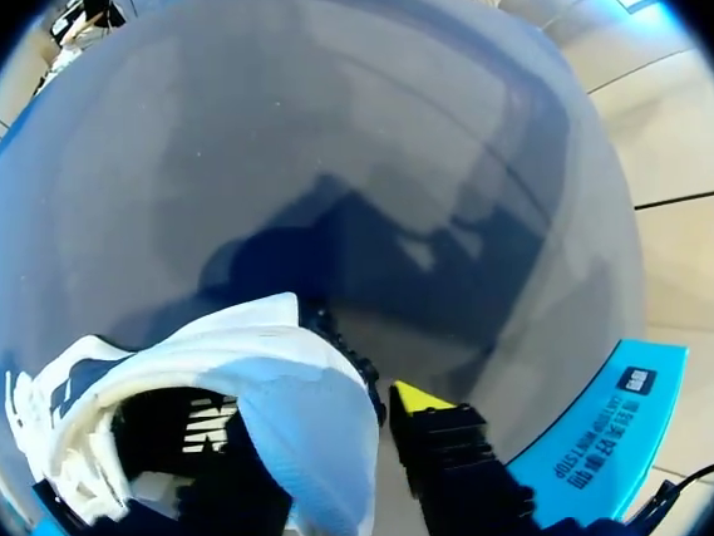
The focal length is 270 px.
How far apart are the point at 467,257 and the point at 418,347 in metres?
0.073

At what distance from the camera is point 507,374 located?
185mm

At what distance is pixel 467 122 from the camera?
0.638 ft

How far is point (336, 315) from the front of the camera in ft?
0.512

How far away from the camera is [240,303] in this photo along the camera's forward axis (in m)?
0.143

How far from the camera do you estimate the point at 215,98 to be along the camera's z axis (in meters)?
0.146

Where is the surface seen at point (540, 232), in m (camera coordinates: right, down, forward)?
(0.172, -0.035, 0.205)

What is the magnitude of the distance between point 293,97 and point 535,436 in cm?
38.4

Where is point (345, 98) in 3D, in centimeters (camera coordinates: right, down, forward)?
(-0.8, -12.7, 16.9)

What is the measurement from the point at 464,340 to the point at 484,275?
0.051m

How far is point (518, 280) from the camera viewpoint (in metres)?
0.193

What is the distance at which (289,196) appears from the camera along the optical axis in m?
0.155

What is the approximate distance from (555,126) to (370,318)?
0.344 m

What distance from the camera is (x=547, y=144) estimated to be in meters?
0.226

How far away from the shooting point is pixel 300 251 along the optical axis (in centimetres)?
15.4

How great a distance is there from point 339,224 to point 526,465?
28.6cm

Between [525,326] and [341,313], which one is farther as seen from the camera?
[525,326]

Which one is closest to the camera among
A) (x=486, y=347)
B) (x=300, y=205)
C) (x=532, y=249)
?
(x=300, y=205)

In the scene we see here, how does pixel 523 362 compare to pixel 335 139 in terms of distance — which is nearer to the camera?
pixel 335 139

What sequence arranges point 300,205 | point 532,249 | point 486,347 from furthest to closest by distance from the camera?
1. point 532,249
2. point 486,347
3. point 300,205

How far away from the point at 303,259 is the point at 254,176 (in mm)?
62

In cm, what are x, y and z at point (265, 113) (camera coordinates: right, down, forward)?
(-6.3, -10.8, 15.4)

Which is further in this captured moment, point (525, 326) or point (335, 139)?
point (525, 326)
